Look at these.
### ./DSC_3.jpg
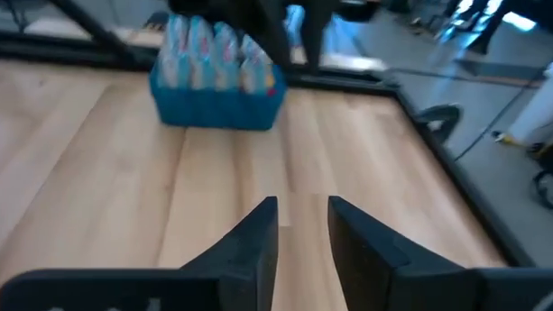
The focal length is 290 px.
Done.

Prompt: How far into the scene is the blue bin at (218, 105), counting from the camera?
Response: I'd estimate 0.40 meters.

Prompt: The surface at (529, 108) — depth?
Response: About 1.98 meters.

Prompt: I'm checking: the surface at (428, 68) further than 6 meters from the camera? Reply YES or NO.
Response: NO.

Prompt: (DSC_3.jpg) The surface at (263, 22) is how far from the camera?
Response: That's 0.22 meters.

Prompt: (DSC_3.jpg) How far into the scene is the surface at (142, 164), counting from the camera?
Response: It's 0.36 meters away.

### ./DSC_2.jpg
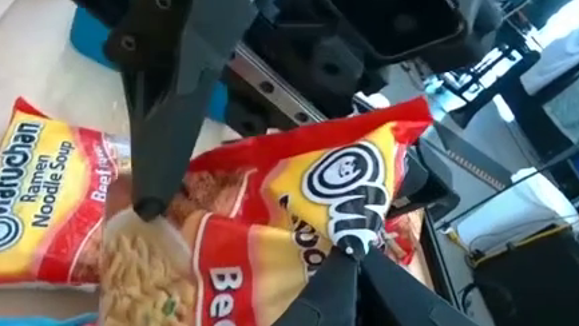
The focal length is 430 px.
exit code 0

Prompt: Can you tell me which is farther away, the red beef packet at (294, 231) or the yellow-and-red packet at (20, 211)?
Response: I think the yellow-and-red packet.

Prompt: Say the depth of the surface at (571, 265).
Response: 2.03 meters, roughly.

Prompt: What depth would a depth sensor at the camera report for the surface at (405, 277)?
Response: I'd say 0.08 meters.

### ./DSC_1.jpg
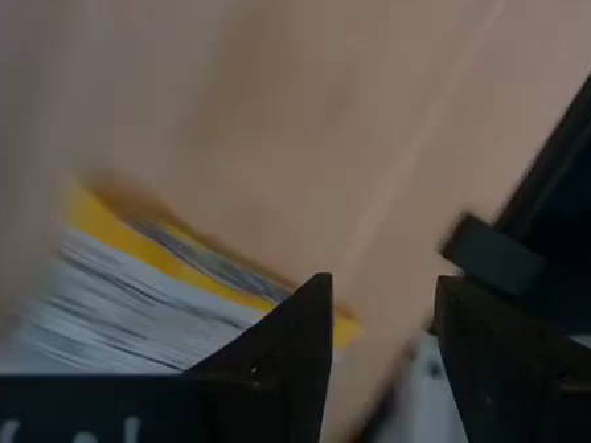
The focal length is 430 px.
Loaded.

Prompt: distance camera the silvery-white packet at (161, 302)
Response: Looks like 0.21 meters.

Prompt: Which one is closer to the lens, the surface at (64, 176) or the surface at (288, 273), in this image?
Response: The surface at (64, 176) is nearer.

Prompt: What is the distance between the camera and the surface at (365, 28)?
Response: I'd estimate 0.17 meters.

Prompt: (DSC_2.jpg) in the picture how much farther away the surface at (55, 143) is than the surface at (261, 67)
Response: by 0.11 meters

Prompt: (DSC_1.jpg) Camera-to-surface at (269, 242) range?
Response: Roughly 0.20 meters from the viewpoint.

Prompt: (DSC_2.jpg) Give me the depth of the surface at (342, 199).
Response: Close to 0.11 meters.

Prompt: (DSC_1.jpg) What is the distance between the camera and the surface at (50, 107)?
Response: Maybe 0.17 meters.

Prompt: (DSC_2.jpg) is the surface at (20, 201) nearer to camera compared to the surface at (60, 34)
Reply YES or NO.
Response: YES.

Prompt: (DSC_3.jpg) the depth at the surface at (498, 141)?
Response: That's 2.14 meters.

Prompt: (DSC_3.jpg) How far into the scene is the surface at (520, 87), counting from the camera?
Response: Estimated at 3.03 meters.

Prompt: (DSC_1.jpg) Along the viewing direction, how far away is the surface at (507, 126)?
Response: 0.19 meters, roughly.

